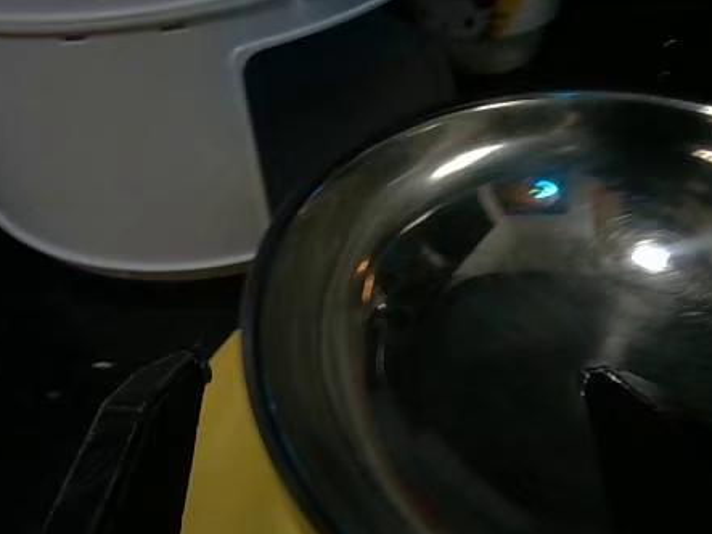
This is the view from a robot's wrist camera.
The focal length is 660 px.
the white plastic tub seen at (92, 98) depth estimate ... 21.9 centimetres.
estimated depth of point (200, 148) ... 23.1 centimetres.
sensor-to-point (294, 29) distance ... 21.0 centimetres.
